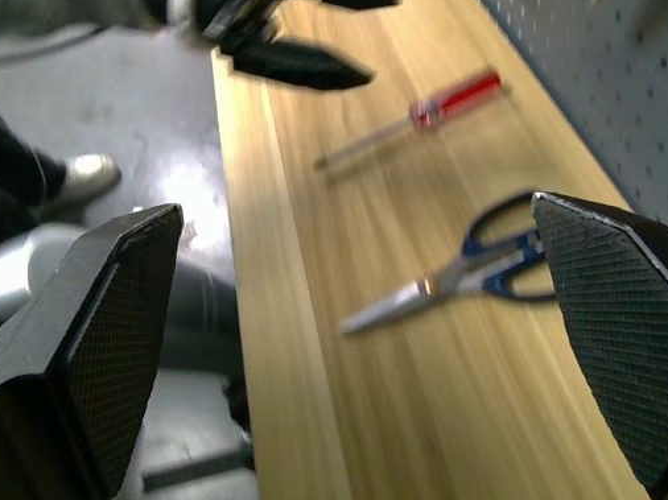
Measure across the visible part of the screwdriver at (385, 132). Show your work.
Real size ≈ 17.8 cm
Opposite edges: (314, 165), (501, 80)
Apparent size = √((501 − 314)² + (165 − 80)²) = 205 px
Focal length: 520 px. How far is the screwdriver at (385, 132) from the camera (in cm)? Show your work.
Distance from the camera = focal length × real size / apparent size = 520 × 17.8 / 205 = 45.2 cm
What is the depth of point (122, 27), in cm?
32.3
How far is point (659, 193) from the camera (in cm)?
33.9
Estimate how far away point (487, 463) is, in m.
0.282
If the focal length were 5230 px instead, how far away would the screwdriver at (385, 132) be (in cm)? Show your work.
Distance from the camera = focal length × real size / apparent size = 5230 × 17.8 / 205 = 454.1 cm
